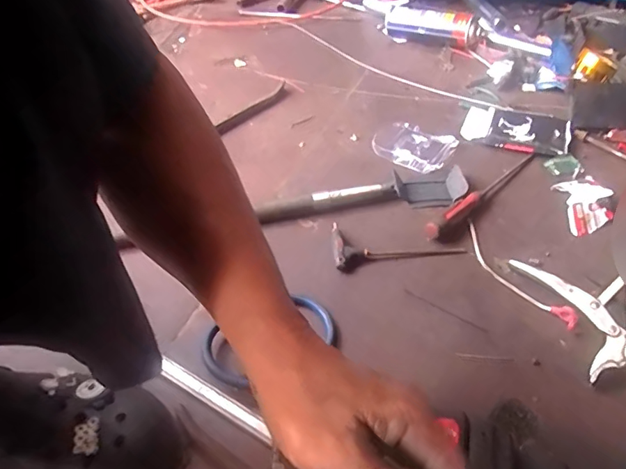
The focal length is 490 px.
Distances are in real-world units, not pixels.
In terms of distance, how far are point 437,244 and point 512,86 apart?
1.717ft

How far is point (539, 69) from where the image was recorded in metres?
0.974

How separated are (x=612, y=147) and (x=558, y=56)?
26.9cm

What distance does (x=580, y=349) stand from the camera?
18.92 inches

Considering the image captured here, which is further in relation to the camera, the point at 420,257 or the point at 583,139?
the point at 583,139

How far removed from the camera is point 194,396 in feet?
1.600

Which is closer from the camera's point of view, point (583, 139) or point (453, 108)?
point (583, 139)

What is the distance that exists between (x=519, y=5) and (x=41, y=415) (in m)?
1.397

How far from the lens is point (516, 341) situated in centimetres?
50.0

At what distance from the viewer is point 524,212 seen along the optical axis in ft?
2.164

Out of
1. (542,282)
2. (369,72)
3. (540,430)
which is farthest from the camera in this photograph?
(369,72)

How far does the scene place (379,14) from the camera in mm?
1241

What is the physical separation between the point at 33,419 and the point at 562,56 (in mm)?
1010

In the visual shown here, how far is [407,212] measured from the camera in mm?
671

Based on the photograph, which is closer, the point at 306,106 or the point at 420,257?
the point at 420,257

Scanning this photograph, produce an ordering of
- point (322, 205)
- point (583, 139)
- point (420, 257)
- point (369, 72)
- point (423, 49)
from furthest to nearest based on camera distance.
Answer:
point (423, 49)
point (369, 72)
point (583, 139)
point (322, 205)
point (420, 257)

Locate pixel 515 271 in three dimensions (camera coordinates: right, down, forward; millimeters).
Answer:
(247, 45, 572)

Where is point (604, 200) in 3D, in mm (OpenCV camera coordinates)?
(401, -48, 630)

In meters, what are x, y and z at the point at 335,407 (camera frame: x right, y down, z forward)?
(0.011, 0.078, 0.223)

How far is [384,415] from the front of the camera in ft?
0.727

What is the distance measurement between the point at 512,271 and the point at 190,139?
0.420 m

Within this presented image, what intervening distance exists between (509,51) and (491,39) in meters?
0.070

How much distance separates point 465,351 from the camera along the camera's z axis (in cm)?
50.3
